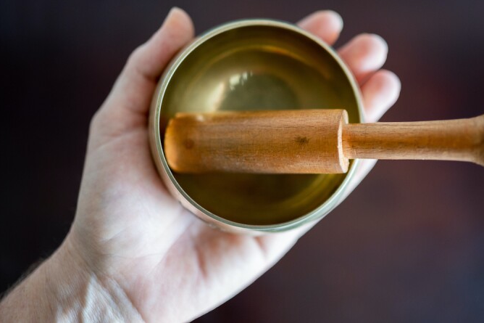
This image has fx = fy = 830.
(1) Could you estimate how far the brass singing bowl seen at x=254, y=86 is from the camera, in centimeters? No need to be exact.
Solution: 35 cm.
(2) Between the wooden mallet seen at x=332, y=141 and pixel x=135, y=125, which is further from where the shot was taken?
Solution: Pixel x=135, y=125.
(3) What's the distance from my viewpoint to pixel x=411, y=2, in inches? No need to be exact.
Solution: 16 in.
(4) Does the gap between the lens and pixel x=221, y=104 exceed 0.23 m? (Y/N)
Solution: Y.
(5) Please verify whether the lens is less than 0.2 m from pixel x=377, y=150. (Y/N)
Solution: N.
